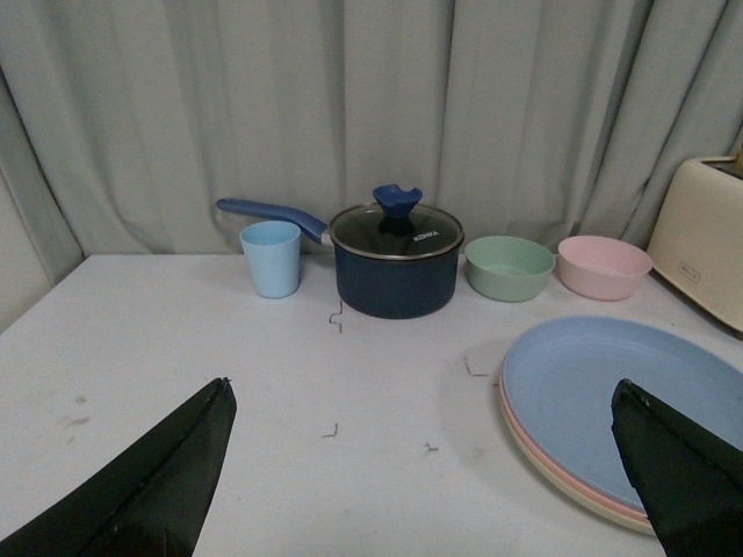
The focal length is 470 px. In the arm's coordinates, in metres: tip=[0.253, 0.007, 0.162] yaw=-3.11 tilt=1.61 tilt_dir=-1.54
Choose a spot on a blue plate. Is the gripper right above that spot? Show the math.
Blue plate: pixel (563, 368)
Where the gripper would land: below the picture
Offset right in the picture: about 0.195 m
Offset up in the picture: about 0.301 m
Picture right, in the arm's axes = (cos(yaw), sin(yaw)) = (cos(-3.11), sin(-3.11)) = (-1.000, -0.032)
Picture up, in the arm's axes = (-sin(yaw), cos(yaw)) = (0.032, -1.000)
Move = offset right * picture right + offset up * picture up = 0.195 * (-1.000, -0.032) + 0.301 * (0.032, -1.000) = (-0.185, -0.307) m
Target = tip + move = (0.253, 0.007) + (-0.185, -0.307) = (0.068, -0.300) m
Length of the move = sqrt((-0.185)^2 + (-0.307)^2) = 0.358 m
Lined up (within 0.02 m)? 0.358 >= 0.02, so no
